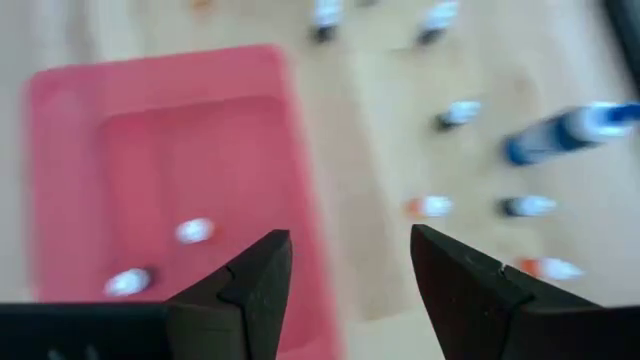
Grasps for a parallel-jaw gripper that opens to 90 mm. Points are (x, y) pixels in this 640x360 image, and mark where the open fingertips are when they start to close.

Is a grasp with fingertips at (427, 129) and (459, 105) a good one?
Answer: Yes

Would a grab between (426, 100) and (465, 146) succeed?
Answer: Yes

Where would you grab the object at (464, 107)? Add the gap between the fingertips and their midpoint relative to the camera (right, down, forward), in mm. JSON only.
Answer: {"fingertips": [[435, 106], [460, 137]], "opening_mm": 38, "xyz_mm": [126, -57, 316]}

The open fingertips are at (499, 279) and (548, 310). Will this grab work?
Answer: No

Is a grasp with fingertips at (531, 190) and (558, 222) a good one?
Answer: No

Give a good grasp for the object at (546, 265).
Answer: [[536, 245], [538, 287]]

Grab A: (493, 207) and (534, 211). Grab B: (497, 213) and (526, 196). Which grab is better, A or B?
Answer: A

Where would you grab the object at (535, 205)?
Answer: [[512, 233], [514, 184]]

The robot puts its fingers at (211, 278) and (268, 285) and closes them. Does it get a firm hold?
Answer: No

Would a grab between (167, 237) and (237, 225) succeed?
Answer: Yes

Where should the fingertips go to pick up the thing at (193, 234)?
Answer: [[198, 254], [206, 209]]

